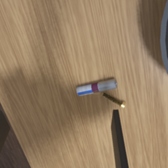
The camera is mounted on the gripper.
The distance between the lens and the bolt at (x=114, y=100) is 18.3 centimetres.
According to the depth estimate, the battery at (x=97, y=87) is 17.8 centimetres from the camera.
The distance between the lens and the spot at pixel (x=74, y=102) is 20.8 centimetres.
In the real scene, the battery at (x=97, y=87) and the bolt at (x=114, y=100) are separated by 2.5 centimetres, point to point.
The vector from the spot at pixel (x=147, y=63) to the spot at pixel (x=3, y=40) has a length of 16.3 centimetres.
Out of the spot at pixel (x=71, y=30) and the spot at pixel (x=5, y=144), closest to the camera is the spot at pixel (x=71, y=30).
